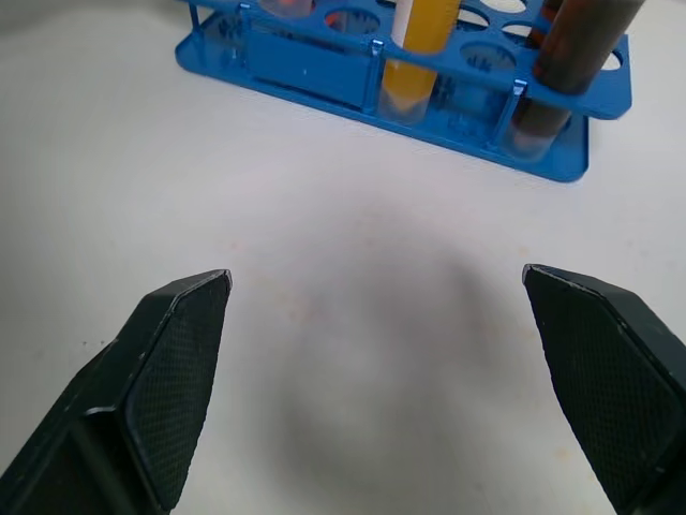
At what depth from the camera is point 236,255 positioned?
0.182 m

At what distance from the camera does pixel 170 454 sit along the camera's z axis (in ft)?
0.221

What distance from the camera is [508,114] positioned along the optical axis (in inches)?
8.15

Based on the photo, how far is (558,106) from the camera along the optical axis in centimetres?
19.5

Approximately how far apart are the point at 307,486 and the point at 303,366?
0.131ft

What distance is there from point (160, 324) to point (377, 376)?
4.10 inches

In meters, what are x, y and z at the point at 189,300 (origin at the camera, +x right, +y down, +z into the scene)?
(-0.027, 0.008, 0.077)

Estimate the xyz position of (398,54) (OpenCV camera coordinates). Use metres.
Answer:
(0.029, -0.096, 0.200)

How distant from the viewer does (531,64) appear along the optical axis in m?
0.205

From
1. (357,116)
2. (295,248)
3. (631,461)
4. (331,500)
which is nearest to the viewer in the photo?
(631,461)

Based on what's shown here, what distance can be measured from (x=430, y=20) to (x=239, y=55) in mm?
116

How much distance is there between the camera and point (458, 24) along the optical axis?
0.762 feet

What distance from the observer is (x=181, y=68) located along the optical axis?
0.255 meters

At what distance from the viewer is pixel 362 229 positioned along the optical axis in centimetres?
19.7

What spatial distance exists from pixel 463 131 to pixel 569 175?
62 millimetres

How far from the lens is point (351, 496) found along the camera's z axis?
0.134 metres

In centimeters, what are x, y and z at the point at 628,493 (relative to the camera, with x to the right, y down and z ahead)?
(4.5, 3.6, 6.5)

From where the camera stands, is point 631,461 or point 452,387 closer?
point 631,461

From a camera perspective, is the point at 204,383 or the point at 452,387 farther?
the point at 452,387

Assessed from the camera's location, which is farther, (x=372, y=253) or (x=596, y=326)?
(x=372, y=253)

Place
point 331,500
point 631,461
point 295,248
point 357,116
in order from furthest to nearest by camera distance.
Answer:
point 357,116 → point 295,248 → point 331,500 → point 631,461

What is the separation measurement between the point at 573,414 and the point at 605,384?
0.49 inches

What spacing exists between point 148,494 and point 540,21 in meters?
0.267
